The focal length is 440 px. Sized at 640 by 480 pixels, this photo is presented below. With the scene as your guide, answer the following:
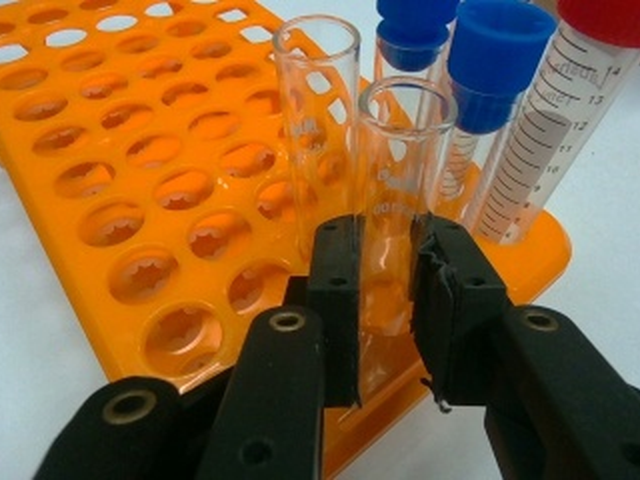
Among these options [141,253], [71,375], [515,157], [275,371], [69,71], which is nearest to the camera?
[275,371]

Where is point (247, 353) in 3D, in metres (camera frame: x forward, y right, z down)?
(0.066, -0.011, 0.017)

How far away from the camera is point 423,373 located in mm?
92

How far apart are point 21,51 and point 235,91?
0.106 meters

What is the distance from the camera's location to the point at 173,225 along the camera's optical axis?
0.127m

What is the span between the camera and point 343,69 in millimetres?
70

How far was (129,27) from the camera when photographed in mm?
198

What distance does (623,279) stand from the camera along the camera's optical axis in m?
0.168

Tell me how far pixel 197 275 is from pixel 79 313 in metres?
0.030

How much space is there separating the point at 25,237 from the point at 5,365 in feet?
0.188

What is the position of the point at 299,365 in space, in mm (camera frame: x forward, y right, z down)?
(62, -3, 18)

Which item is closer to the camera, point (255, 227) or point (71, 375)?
point (255, 227)

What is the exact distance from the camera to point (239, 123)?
0.509 feet

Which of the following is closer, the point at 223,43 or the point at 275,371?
the point at 275,371

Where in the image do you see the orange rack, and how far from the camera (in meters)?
[121,151], 0.146 meters

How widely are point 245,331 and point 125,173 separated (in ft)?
0.228

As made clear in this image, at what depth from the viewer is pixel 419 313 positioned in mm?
91

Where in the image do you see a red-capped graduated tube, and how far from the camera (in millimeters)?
[583, 111], 85 millimeters

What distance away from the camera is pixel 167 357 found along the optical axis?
0.341 feet
